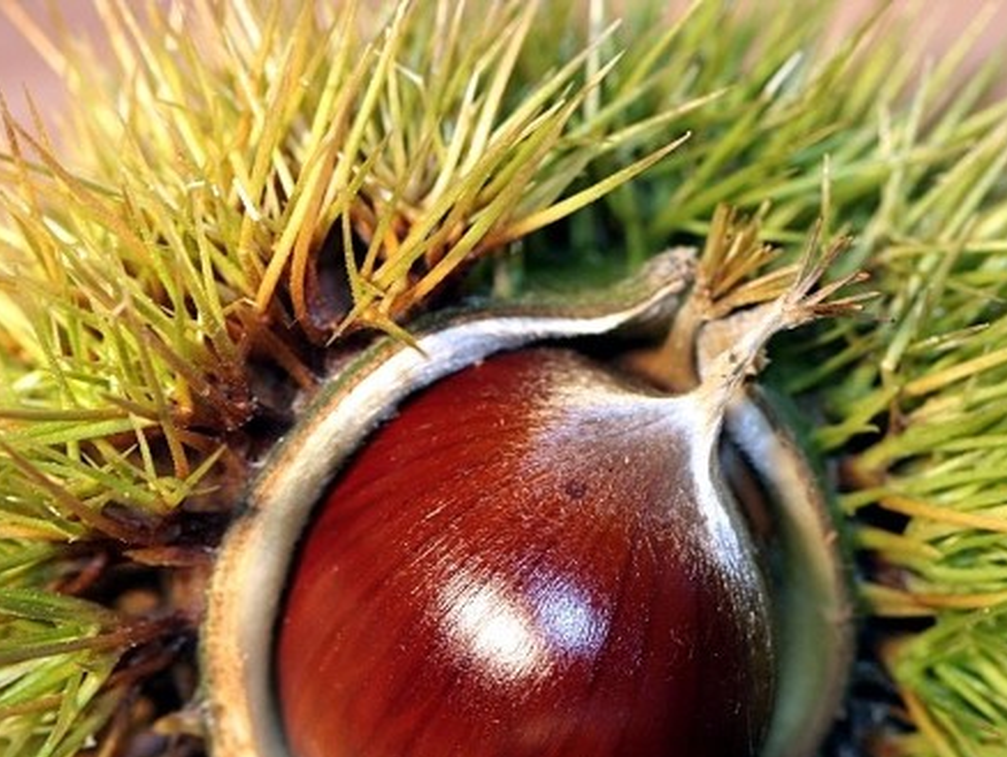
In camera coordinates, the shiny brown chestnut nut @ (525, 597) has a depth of 12.3 cm.
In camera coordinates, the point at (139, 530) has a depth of 12.9 cm.
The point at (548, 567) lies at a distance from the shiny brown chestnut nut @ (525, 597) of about 0.2 cm.
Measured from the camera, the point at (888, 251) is 13.6 cm away.
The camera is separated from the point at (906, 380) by 13.4 cm.
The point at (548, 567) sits 12.3 cm from the camera.
